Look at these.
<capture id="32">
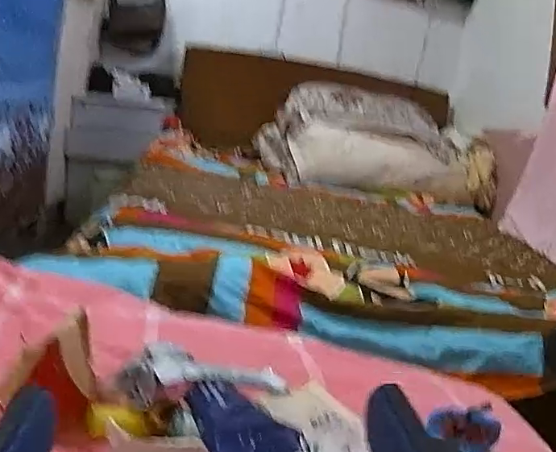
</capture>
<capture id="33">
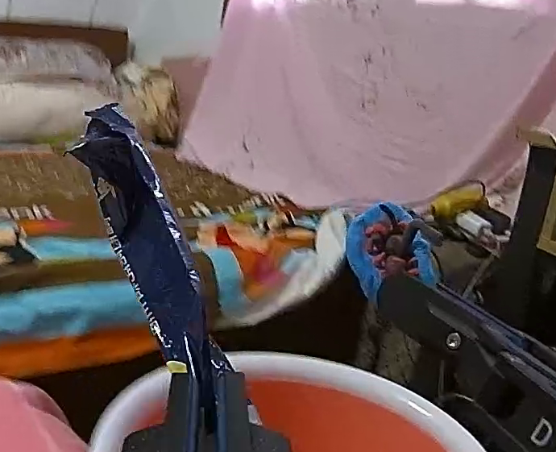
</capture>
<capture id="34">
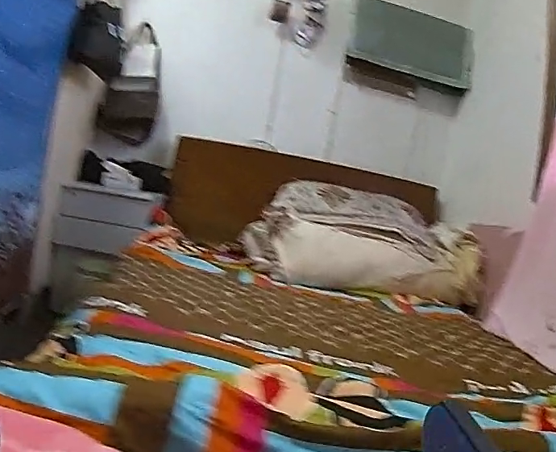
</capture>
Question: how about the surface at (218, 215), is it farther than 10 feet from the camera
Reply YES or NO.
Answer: NO

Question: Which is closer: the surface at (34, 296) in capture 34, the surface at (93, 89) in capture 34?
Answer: the surface at (34, 296) in capture 34

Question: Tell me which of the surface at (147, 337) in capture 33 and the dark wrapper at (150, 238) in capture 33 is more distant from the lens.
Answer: the surface at (147, 337) in capture 33

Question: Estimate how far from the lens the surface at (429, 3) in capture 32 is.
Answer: 8.2 feet

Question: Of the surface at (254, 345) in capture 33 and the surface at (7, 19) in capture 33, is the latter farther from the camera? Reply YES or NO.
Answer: YES

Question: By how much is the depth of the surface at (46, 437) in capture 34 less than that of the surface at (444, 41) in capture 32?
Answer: 7.4 feet

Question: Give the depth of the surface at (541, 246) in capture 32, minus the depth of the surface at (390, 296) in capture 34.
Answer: -1.3 feet

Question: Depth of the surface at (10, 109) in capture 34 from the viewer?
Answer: 4.2 feet

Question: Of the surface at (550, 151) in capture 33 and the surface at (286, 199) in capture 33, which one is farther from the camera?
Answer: the surface at (286, 199) in capture 33

